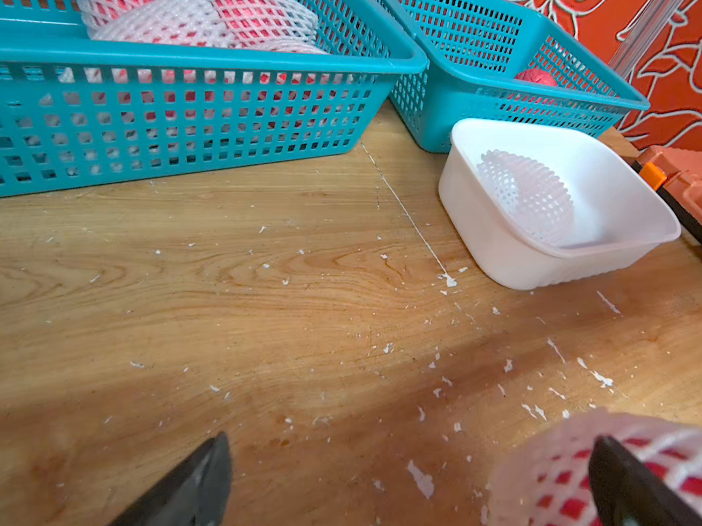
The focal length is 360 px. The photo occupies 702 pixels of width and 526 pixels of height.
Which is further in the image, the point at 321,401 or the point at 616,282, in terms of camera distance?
the point at 616,282

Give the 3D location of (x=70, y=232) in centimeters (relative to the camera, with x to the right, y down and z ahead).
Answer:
(-16.3, -1.8, 24.6)

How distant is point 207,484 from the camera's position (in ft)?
0.309

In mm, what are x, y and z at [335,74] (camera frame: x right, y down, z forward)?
(-9, -127, 259)

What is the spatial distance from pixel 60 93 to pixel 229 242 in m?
0.109

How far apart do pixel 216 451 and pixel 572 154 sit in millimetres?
456

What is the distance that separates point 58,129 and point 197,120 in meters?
0.067

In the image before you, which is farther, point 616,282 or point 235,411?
point 616,282

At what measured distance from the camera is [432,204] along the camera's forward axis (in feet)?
1.128

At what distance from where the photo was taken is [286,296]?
9.86 inches

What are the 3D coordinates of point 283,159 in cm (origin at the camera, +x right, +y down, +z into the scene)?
(-5.4, -8.3, 31.9)

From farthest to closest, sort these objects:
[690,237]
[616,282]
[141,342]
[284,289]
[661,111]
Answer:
[661,111] > [690,237] > [616,282] > [284,289] > [141,342]

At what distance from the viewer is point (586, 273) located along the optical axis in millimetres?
309

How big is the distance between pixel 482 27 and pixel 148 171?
0.507 meters

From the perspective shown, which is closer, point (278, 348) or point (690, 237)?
point (278, 348)

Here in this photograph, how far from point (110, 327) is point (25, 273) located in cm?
5.4

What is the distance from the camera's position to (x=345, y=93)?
0.926ft

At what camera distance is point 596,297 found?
31.8 cm

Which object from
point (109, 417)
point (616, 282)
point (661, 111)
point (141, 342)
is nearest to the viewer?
point (109, 417)

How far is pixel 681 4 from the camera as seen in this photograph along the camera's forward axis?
0.560 meters

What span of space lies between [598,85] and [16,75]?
60.6 centimetres

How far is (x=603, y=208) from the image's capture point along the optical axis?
0.393 m

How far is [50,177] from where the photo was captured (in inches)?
9.89
